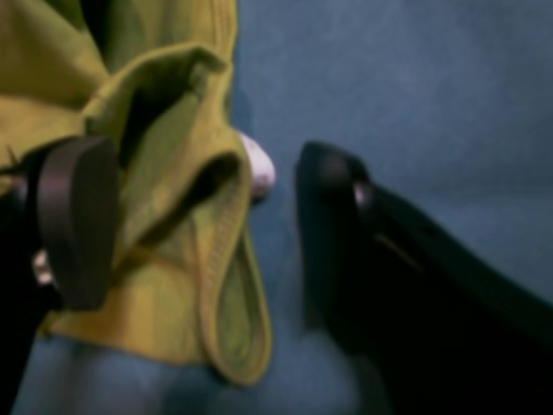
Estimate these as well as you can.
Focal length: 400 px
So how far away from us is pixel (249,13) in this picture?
It's roughly 13.5 centimeters from the lens.
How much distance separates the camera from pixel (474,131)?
It's 10.7 centimeters away.
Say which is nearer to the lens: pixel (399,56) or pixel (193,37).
Pixel (399,56) is closer to the camera.
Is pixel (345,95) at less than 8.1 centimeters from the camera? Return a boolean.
false
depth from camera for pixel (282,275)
Close to 12.5 centimeters.
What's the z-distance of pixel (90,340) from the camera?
Pixel (90,340) sits about 14.9 centimeters away.
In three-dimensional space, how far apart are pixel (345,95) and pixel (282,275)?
They're about 5.6 centimeters apart.
